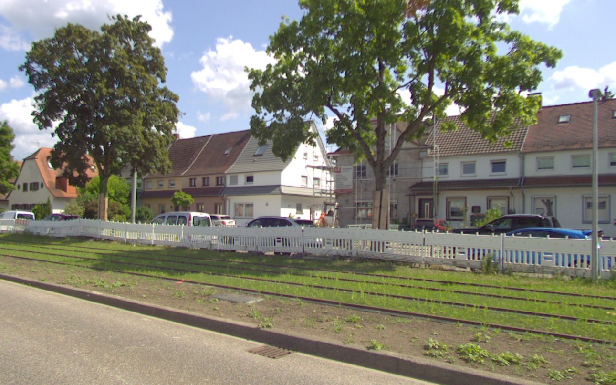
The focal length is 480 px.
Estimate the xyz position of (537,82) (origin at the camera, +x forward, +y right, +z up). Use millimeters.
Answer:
(14924, 6633, 3119)

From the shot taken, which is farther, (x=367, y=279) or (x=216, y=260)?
(x=216, y=260)

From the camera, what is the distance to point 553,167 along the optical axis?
30.2 metres

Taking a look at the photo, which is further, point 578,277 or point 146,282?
point 578,277

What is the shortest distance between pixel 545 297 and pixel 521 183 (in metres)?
22.0

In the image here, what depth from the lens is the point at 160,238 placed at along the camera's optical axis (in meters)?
21.7

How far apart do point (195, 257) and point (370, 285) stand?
8.81 meters

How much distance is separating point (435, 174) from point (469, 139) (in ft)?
10.9

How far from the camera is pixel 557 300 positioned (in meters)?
9.70

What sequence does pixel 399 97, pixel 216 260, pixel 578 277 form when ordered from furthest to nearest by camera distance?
pixel 399 97
pixel 216 260
pixel 578 277

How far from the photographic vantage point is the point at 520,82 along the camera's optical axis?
14.6 m

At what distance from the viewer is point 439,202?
33376mm

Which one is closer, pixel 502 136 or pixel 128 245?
pixel 502 136

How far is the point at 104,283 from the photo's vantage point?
9737 millimetres

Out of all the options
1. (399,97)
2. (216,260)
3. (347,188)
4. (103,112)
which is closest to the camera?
(216,260)

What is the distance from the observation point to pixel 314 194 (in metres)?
37.2

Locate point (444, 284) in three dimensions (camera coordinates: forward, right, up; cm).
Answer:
(1179, 322, -212)

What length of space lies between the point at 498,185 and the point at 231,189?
22928 mm

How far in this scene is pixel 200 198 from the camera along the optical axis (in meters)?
45.9

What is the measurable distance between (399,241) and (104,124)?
1822 centimetres

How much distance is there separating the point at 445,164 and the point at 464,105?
17.1 m

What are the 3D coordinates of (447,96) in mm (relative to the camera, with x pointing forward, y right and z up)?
(16759, 4608, 3148)

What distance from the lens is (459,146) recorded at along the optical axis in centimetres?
3383
